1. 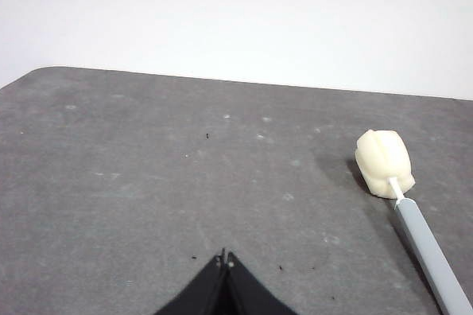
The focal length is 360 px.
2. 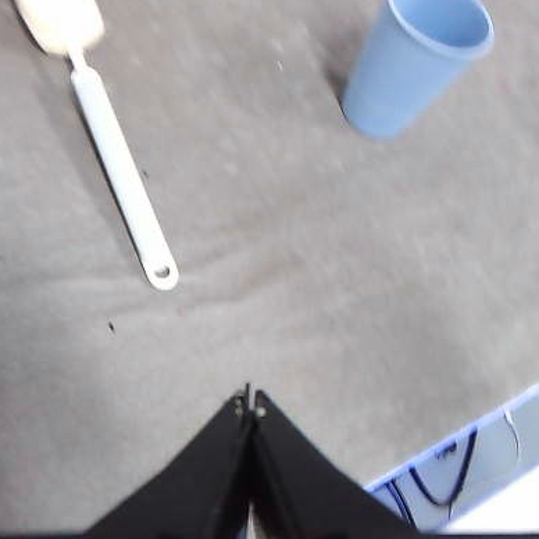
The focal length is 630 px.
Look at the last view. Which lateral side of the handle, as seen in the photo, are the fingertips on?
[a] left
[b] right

b

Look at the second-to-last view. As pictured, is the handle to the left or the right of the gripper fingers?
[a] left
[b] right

b

